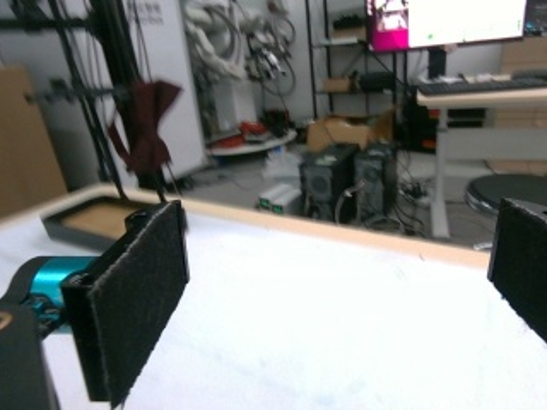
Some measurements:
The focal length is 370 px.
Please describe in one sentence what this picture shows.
The picture shows a mostly empty white tabletop seen between two dark gripper pads, with a cluttered workshop or laboratory containing equipment, cables and a lit screen in the background.
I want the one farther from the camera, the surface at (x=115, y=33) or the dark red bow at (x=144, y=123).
the surface at (x=115, y=33)
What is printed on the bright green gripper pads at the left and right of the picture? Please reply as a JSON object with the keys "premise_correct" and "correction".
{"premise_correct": false, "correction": "The gripper pads are black rather than bright green, and no print is visible on them."}
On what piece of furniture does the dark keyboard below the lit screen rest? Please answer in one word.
Desk
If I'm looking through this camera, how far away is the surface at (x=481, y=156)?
approx. 1.626 meters
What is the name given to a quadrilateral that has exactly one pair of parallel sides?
A trapezium, or trapezoid
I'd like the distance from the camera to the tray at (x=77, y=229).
approx. 0.489 meters
